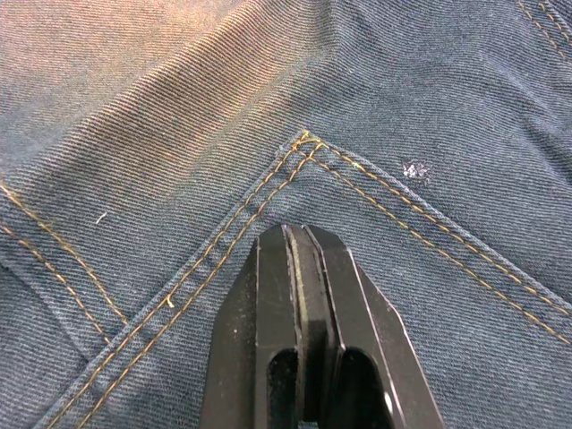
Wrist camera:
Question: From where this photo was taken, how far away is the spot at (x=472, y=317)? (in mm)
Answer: 91 mm

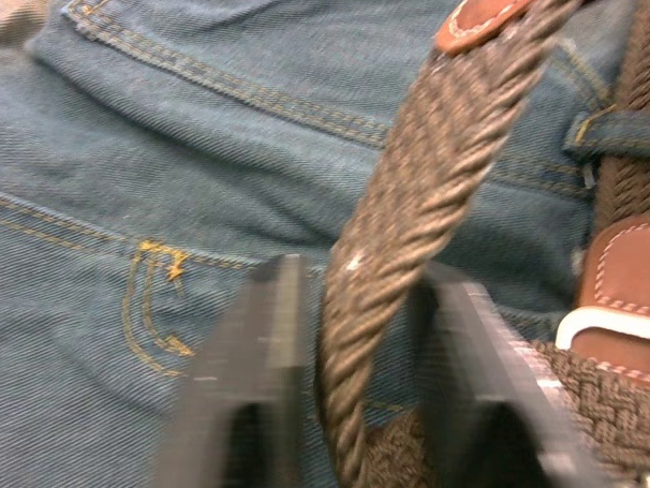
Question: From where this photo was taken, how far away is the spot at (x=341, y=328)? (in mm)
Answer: 67 mm

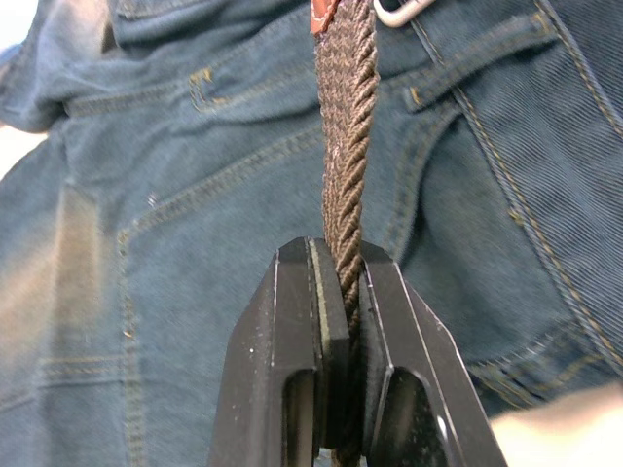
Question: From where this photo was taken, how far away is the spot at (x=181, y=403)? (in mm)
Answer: 175 mm

